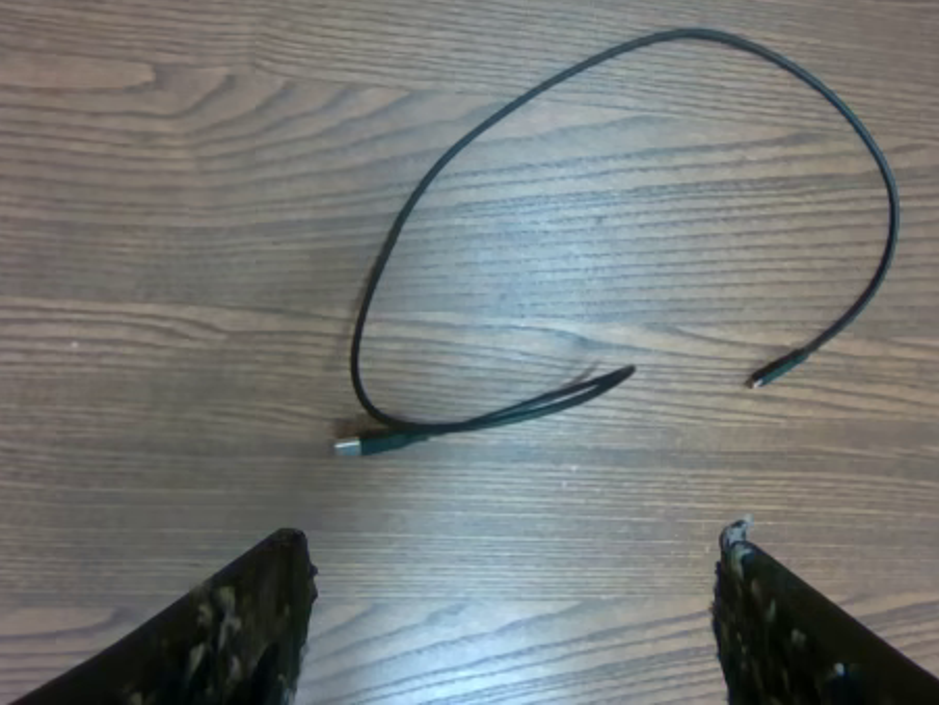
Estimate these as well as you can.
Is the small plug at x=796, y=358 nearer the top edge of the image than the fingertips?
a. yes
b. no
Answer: a
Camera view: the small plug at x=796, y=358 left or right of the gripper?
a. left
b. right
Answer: b
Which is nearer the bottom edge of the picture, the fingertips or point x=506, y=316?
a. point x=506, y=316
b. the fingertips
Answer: b
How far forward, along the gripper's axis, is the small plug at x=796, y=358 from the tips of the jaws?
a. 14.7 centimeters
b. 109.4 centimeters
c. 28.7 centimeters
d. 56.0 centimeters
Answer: c
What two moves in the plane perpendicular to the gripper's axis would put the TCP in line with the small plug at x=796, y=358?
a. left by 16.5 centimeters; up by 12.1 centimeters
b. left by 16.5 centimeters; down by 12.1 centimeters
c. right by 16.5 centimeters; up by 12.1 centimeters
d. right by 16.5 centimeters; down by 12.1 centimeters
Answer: d
